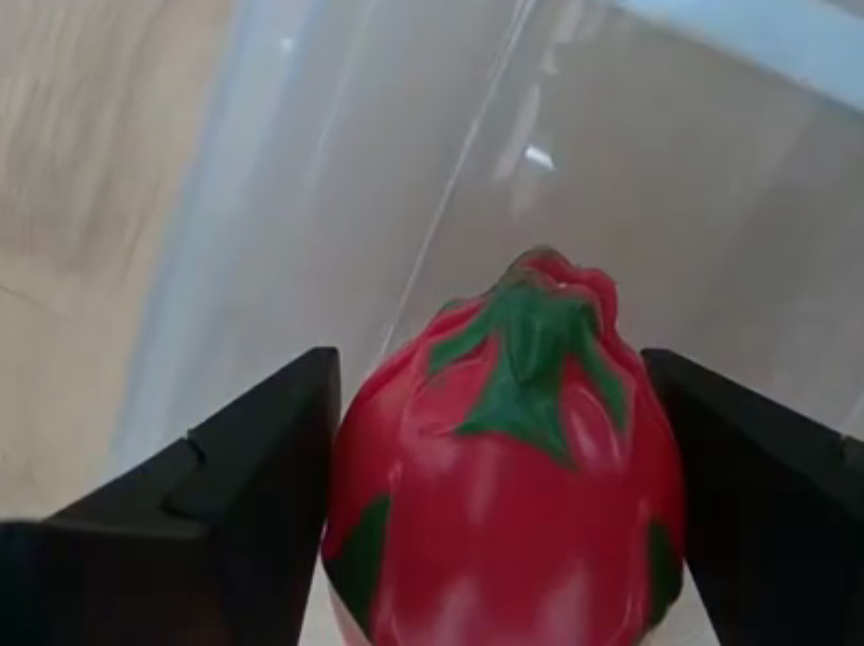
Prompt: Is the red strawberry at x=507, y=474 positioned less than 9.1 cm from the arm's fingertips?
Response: yes

